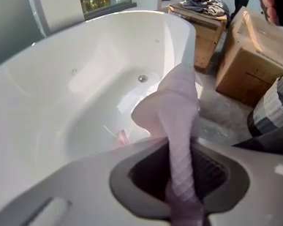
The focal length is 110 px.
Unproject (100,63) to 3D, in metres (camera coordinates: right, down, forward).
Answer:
(-0.269, -0.294, 0.651)

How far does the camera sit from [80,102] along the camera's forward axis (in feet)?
2.137

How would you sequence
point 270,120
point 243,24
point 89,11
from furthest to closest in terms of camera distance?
point 89,11, point 243,24, point 270,120

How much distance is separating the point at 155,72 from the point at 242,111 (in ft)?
2.512

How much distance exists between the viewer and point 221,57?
75.6 cm

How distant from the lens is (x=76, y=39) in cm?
46.1

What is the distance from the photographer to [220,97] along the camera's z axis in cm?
74.0

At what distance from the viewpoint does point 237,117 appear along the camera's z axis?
25.37 inches

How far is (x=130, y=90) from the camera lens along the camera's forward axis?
0.738 m

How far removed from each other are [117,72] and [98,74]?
142mm

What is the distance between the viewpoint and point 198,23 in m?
0.527

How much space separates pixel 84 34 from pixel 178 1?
1677 mm

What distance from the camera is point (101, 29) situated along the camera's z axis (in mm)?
530

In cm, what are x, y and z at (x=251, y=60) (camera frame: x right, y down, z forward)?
(66.3, -28.9, 40.5)

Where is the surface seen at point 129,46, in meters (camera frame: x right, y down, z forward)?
(-0.103, -0.453, 0.691)

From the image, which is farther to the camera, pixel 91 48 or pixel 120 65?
pixel 120 65

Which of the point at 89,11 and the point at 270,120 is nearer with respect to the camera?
the point at 270,120

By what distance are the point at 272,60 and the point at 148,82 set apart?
880 mm

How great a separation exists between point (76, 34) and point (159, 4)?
93.0cm

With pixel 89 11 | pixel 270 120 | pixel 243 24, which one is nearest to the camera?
pixel 270 120

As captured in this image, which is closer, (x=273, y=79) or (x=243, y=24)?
(x=273, y=79)

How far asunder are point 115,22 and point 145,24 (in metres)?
0.202

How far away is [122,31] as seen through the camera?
603 millimetres
